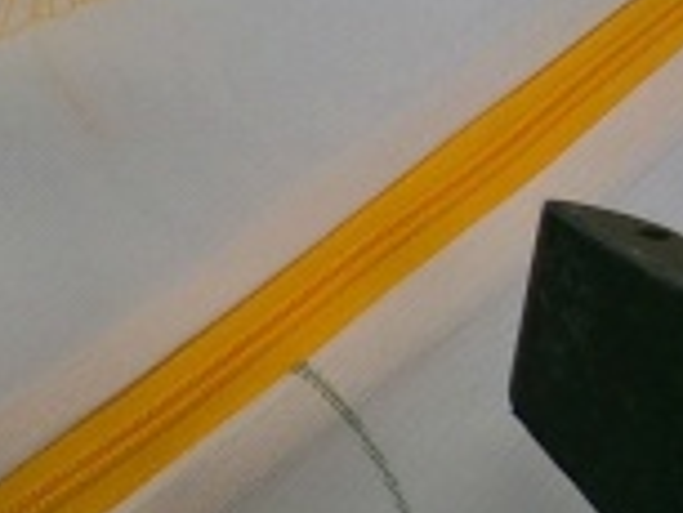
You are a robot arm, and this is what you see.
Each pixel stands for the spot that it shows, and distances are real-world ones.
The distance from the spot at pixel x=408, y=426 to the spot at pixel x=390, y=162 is 4 cm.
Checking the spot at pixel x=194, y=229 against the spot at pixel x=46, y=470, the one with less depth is the spot at pixel x=46, y=470.
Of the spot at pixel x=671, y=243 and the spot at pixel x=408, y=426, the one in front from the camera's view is the spot at pixel x=671, y=243.
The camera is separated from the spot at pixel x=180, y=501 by 12 cm.
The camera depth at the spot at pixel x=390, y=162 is 15 cm.
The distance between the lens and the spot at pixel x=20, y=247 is 14 cm.
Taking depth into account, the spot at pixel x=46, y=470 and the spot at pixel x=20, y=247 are 3 cm apart.
